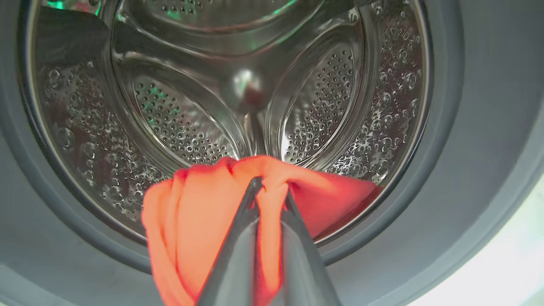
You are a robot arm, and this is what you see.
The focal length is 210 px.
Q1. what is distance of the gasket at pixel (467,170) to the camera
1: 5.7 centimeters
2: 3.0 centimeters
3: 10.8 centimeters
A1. 3: 10.8 centimeters

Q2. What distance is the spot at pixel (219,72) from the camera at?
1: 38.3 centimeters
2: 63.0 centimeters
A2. 1: 38.3 centimeters

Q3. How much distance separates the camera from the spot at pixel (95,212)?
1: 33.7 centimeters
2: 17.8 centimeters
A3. 2: 17.8 centimeters

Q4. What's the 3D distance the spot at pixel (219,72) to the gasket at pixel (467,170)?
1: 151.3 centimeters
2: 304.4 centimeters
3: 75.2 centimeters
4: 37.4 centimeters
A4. 4: 37.4 centimeters

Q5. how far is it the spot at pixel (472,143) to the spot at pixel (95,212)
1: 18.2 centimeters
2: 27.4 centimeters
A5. 2: 27.4 centimeters

